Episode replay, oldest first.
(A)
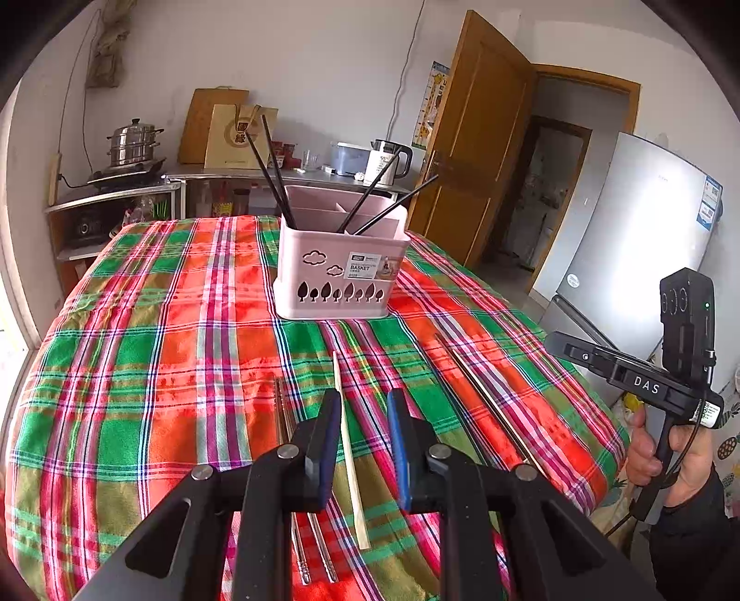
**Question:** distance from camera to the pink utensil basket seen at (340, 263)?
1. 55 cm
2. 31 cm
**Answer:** 2

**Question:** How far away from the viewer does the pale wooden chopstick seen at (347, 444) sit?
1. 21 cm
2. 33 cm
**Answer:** 1

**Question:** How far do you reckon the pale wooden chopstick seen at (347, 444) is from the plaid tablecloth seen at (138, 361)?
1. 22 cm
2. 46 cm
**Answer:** 1

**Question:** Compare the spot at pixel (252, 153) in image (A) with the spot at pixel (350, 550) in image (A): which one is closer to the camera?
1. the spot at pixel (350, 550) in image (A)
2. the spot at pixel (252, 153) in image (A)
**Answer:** 1

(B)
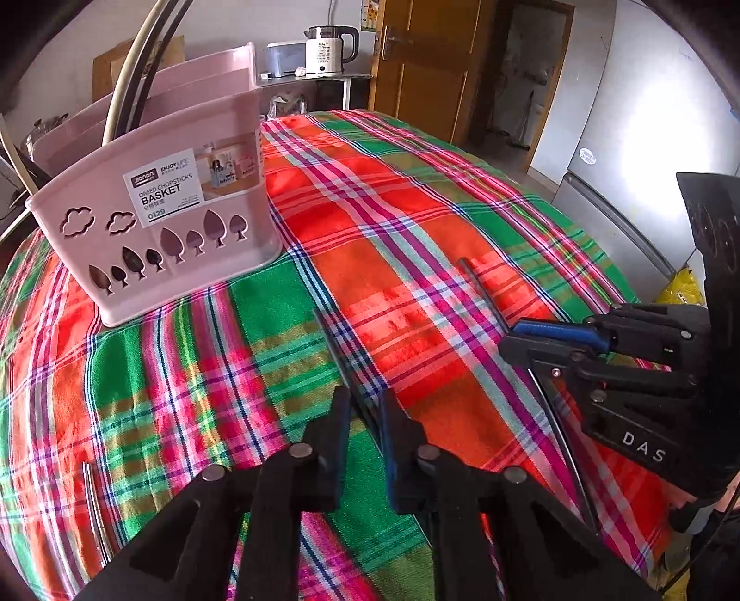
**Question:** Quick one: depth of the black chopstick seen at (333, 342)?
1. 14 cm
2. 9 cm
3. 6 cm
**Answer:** 1

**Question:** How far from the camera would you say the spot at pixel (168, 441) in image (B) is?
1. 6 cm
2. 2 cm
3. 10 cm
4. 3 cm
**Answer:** 3

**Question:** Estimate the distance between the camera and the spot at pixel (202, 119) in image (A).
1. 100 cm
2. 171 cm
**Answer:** 1

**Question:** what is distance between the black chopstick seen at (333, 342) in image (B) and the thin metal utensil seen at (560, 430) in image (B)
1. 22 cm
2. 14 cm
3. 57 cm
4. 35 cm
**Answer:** 2

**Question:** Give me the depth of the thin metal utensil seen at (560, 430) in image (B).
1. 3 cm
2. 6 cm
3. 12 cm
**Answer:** 3

